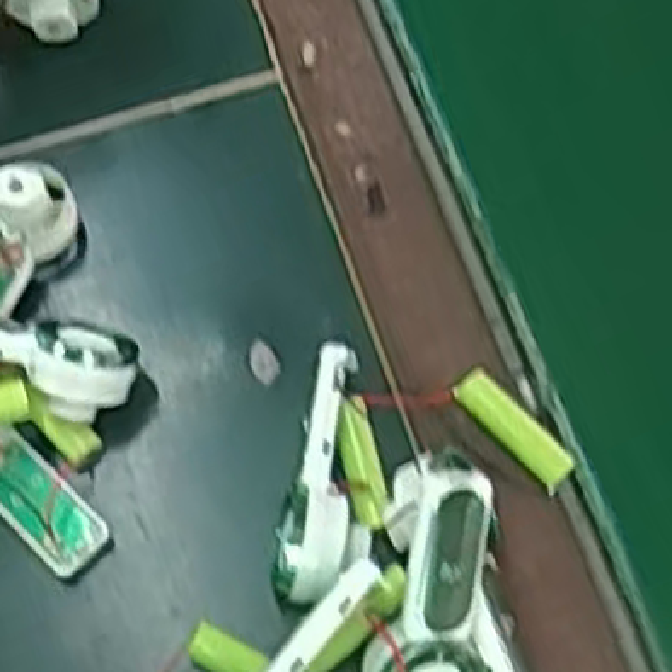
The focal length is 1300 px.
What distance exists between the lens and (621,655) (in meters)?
0.494

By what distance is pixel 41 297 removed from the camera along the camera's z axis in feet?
1.750

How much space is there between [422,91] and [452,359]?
12.8cm

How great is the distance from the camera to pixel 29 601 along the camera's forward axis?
19.11 inches

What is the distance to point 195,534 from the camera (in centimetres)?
49.6

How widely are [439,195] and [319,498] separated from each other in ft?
0.502

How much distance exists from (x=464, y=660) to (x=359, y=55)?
0.259 metres

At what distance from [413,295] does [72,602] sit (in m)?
0.179

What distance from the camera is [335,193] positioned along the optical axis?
544 mm

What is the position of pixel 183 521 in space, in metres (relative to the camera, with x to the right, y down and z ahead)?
(-0.058, 0.070, 0.498)

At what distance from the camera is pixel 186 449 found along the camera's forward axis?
0.509 metres

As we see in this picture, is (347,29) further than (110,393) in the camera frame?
Yes

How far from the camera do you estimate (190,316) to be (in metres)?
0.525

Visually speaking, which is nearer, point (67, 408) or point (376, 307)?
point (67, 408)

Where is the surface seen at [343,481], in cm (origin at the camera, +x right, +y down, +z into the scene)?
(0.2, 5.2, 47.6)

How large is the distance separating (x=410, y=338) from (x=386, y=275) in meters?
0.031

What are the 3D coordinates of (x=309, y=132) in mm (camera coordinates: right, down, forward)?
(-11, -87, 554)

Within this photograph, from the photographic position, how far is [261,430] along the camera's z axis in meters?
0.509

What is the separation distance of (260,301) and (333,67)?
0.371 ft

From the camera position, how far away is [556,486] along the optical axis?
0.494 m

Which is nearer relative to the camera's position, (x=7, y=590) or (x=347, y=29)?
(x=7, y=590)
